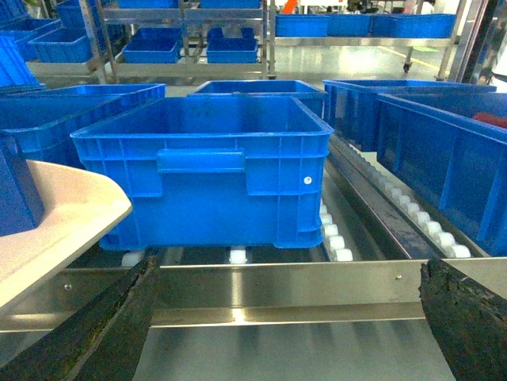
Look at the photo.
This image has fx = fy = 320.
[request] I need to line up with the cream tray near (55,218). How far sideways, in mm? Return JSON. Use signs: + is right.
[reply] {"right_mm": -210}
[request] Would the big blue crate near (207,170) remain out ahead of the end effector after it moves 200mm forward? Return JSON.
[reply] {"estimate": true}
[request] so is the big blue crate near (207,170) left of the tool tip or what
Return JSON.
[reply] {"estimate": true}
